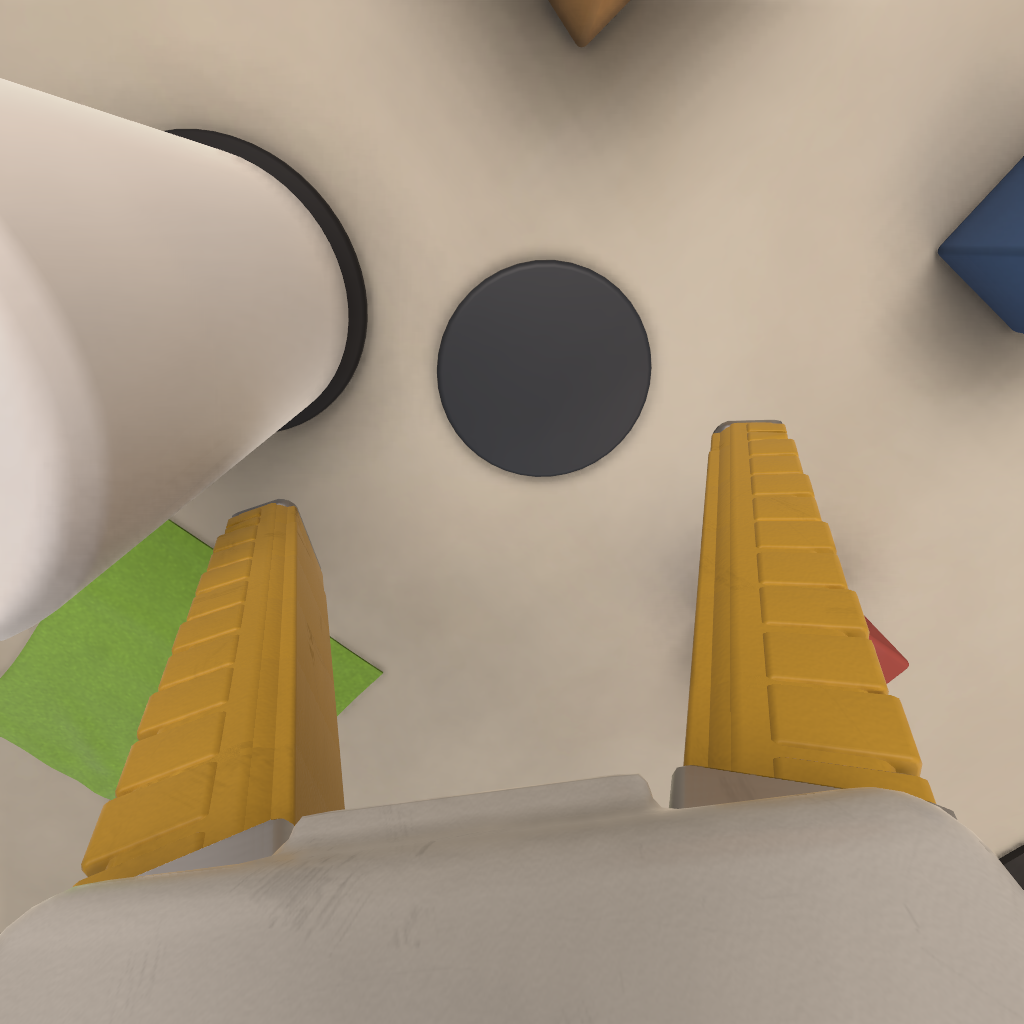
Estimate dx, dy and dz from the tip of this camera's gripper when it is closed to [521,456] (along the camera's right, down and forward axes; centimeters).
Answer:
(0.7, -2.5, 10.3)

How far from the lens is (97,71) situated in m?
0.208

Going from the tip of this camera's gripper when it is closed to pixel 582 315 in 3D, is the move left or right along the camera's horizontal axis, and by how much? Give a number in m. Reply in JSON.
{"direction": "right", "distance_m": 0.033}

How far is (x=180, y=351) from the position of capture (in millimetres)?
114

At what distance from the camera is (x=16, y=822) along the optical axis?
397mm

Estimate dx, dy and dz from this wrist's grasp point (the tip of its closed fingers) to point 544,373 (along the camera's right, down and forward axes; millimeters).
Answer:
(17, -61, 85)

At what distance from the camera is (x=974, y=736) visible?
0.366 m

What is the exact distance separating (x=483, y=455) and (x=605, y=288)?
0.307 feet

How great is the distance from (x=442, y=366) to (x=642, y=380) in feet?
0.303

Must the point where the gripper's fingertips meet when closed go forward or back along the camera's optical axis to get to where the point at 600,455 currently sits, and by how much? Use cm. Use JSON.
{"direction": "forward", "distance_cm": 10.3}

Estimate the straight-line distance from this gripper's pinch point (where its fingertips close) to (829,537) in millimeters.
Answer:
93

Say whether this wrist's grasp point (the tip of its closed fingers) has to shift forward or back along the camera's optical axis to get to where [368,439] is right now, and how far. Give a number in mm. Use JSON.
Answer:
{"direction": "forward", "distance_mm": 105}

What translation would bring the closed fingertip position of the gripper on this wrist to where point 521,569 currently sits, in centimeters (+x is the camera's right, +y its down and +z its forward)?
(0.7, 3.5, 13.8)

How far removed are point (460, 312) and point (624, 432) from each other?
0.310 feet

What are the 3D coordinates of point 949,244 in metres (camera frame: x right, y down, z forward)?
(0.183, -0.112, 0.230)

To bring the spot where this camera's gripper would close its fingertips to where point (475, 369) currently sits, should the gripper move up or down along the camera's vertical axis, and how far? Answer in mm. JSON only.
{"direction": "up", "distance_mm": 63}

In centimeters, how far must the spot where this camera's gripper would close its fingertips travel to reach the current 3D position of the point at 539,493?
11.9

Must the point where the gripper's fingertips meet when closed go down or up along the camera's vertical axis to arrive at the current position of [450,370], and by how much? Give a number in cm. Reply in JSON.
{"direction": "up", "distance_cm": 6.2}

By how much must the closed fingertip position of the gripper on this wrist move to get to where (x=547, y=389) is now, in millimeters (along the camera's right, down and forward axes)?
(18, -54, 88)

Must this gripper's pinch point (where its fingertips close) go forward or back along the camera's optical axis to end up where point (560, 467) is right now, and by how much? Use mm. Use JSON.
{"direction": "forward", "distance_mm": 105}
